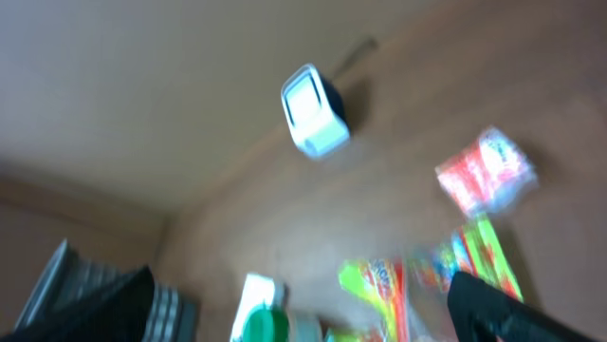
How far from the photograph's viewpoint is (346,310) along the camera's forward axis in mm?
379

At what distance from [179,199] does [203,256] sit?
0.335m

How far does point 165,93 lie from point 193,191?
1.299 feet

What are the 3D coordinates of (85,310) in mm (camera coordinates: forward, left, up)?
(66, 47, -30)

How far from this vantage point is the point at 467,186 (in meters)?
0.313

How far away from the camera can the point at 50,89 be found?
0.650 meters

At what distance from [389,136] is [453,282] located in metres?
0.375

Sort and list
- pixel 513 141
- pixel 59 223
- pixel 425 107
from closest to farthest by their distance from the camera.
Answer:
pixel 513 141, pixel 425 107, pixel 59 223

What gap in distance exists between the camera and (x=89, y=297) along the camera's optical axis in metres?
0.070

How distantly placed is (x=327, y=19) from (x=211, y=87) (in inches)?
10.72

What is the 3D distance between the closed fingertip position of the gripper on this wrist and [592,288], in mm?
257

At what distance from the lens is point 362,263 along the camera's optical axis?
389 millimetres

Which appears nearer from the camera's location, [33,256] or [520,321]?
[520,321]

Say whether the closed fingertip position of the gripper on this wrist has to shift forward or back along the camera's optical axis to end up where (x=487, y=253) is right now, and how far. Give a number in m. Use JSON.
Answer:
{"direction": "forward", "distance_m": 0.178}

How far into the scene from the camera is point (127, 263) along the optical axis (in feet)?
3.219

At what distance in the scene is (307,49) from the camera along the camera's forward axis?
563 millimetres

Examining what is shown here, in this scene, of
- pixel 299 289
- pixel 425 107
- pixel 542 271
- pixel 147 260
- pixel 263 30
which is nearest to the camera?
pixel 542 271

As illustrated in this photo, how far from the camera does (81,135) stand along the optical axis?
2.520ft

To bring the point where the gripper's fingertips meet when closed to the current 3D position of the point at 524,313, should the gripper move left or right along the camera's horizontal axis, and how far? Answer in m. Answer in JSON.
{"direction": "right", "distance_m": 0.048}

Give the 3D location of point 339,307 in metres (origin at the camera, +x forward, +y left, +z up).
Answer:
(0.389, -0.049, -0.174)

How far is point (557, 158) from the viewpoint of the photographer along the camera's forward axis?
0.276 m

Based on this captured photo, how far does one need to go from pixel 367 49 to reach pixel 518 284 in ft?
1.445

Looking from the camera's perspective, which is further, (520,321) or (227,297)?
(227,297)

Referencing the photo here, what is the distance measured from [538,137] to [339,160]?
10.80 inches

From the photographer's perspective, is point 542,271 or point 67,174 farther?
point 67,174

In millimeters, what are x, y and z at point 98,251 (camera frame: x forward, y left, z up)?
(941, 625, -251)

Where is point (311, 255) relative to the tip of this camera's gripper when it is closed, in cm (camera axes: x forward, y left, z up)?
(37.2, -1.7, -9.4)
